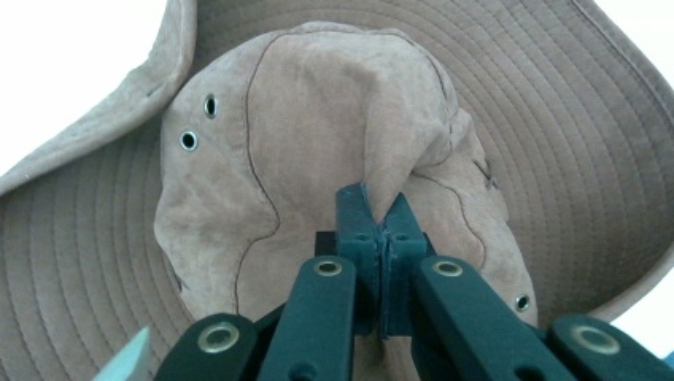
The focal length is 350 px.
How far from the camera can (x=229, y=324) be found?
5.9cm

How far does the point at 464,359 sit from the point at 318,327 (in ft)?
0.075

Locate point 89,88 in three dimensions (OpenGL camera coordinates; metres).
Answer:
(-0.201, 0.083, -0.280)

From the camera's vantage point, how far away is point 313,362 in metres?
0.049

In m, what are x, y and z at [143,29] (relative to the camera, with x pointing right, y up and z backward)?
(-0.157, 0.131, -0.280)

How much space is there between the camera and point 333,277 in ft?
0.226

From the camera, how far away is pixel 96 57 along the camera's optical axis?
28.1 cm

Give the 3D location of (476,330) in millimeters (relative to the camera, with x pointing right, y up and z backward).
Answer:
(22, -22, -54)

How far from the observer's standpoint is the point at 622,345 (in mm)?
53

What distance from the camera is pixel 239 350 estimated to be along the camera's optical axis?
54mm

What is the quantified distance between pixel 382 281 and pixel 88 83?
311 millimetres

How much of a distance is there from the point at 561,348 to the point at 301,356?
41 mm

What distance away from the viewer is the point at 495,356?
0.049m

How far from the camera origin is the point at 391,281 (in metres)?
0.081

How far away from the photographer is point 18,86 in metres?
0.283
